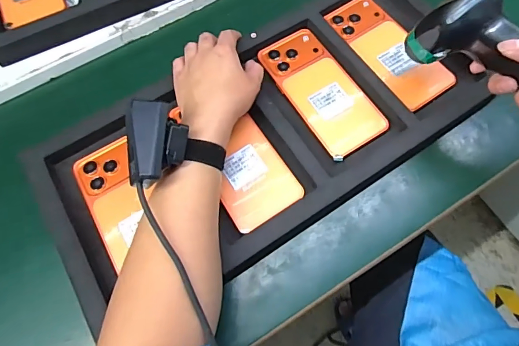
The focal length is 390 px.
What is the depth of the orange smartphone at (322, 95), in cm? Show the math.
Opposite edges: (282, 38), (364, 144)
Real size across the line of sight ~ 15.3 cm
Apparent size = sqrt((364 - 282)**2 + (144 - 38)**2) = 134 px
Depth = focal length * real size / apparent size = 390 * 15.3 / 134 = 44.5 cm
